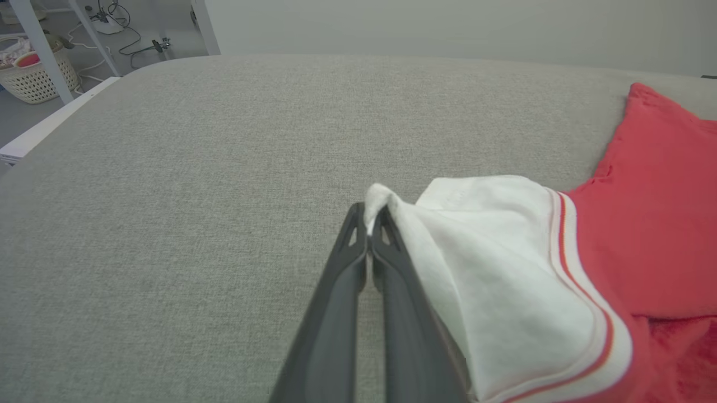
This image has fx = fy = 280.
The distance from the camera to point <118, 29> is 1.405 metres.
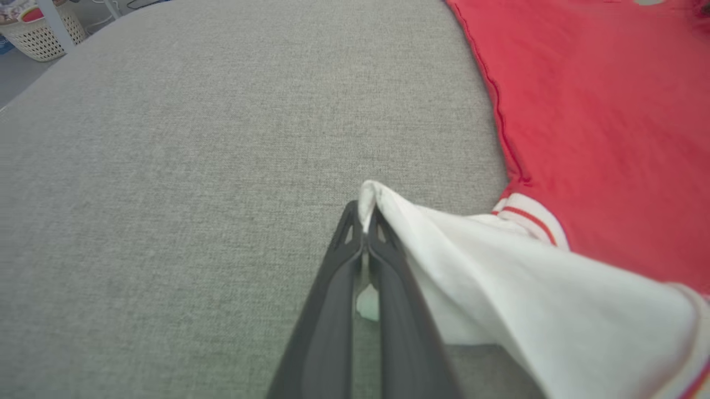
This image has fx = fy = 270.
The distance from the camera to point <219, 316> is 0.107 metres.
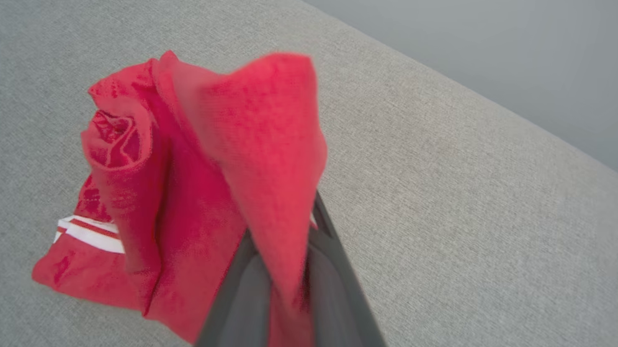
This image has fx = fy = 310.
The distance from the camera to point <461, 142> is 0.306 metres.
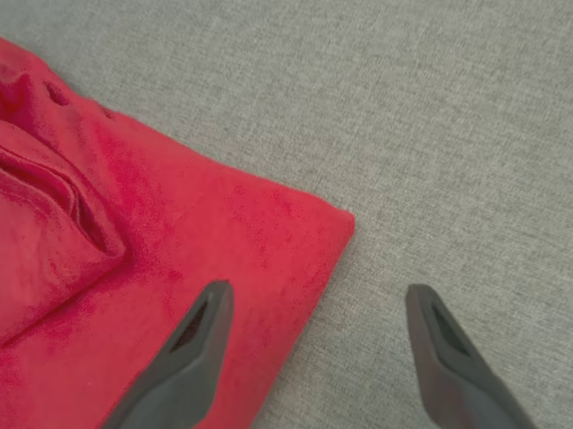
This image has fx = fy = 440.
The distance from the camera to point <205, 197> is 0.163 metres.
